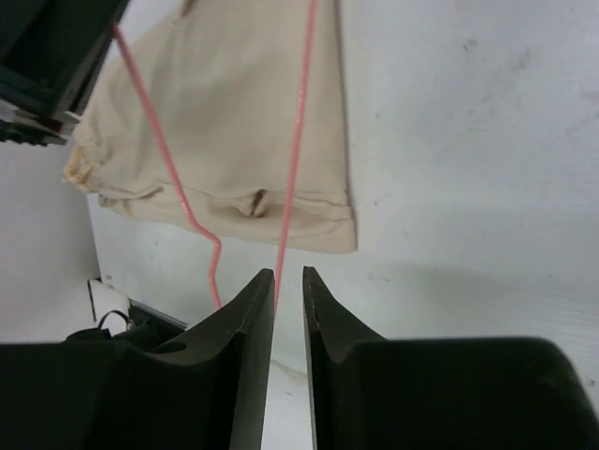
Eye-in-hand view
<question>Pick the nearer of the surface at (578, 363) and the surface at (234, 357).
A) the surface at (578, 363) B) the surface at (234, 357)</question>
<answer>B</answer>
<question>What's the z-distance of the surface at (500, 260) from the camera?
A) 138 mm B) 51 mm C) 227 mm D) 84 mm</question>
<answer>C</answer>
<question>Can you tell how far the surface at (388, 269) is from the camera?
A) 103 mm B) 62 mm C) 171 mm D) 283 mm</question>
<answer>D</answer>
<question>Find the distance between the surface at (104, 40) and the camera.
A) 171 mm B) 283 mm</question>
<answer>A</answer>
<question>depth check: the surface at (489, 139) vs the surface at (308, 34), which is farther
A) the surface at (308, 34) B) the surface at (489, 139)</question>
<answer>A</answer>
